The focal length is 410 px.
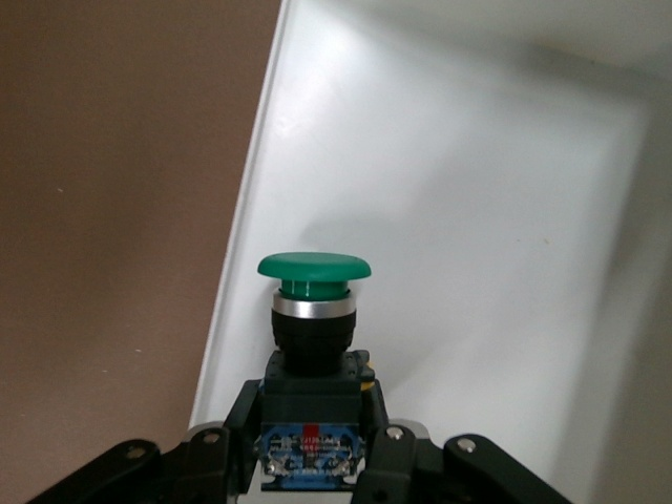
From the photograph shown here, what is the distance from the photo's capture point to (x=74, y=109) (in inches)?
9.48

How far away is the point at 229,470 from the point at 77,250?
0.208 meters

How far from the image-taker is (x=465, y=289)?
17.7cm

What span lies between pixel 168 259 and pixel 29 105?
121 mm

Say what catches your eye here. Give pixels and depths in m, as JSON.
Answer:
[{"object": "green button", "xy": [313, 315], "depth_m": 0.131}]

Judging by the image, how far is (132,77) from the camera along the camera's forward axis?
0.241m

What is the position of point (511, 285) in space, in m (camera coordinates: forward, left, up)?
(0.178, -0.076, -0.014)

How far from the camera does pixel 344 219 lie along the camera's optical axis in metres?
0.171

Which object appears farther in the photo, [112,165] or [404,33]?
[112,165]

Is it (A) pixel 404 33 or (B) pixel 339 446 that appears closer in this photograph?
(B) pixel 339 446

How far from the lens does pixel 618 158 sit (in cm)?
17.6

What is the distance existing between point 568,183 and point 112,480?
0.193m

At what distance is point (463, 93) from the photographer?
169 millimetres

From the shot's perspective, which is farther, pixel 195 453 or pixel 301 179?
pixel 301 179

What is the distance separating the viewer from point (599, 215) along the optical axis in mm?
178

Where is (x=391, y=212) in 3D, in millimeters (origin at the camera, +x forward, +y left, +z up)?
(172, -22, 17)

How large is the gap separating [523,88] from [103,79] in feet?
0.761

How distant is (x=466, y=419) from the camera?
0.598ft
